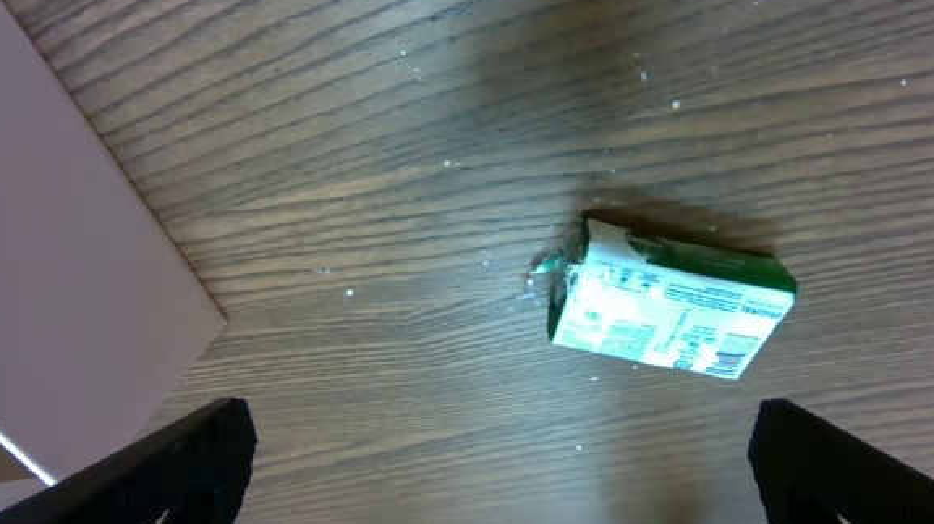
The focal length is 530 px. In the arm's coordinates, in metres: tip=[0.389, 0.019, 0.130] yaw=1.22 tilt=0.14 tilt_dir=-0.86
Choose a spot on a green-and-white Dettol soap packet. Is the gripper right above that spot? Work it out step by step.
Green-and-white Dettol soap packet: pixel (672, 304)
Going straight down, the gripper lands at: (519, 147)
Offset right in the image ≈ 0.063 m
Offset up in the image ≈ -0.053 m
Image right, in the arm's axes = (cos(yaw), sin(yaw)) = (cos(1.22), sin(1.22)) = (0.344, 0.939)
Image up, in the arm's axes = (-sin(yaw), cos(yaw)) = (-0.939, 0.344)
Move = offset right · image right + offset up · image up = 0.063 · (0.344, 0.939) + (-0.053) · (-0.939, 0.344) = (0.071, 0.041) m
Goal = tip + move = (0.389, 0.019) + (0.071, 0.041) = (0.460, 0.060) m
Length of the move = √(0.071² + 0.041²) = 0.082 m
Lined up (within 0.02 m)? 0.082 ≥ 0.02, so no
